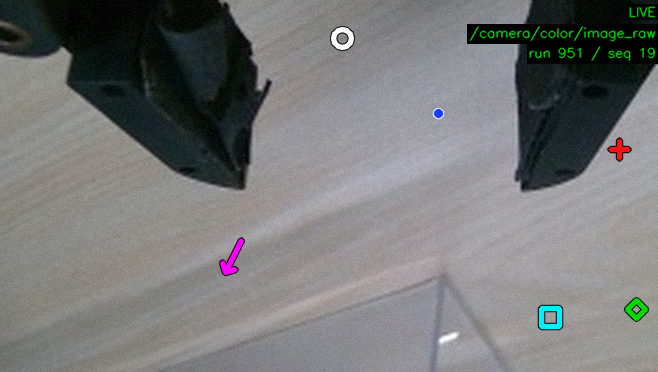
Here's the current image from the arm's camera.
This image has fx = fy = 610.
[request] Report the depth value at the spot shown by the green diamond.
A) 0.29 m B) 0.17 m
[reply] B
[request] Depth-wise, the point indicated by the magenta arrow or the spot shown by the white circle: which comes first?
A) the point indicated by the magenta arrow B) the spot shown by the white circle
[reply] B
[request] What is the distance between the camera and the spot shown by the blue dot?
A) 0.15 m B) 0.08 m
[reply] A
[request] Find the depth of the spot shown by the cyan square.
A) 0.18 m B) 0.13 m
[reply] A
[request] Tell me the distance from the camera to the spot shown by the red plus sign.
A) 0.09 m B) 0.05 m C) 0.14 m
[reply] C
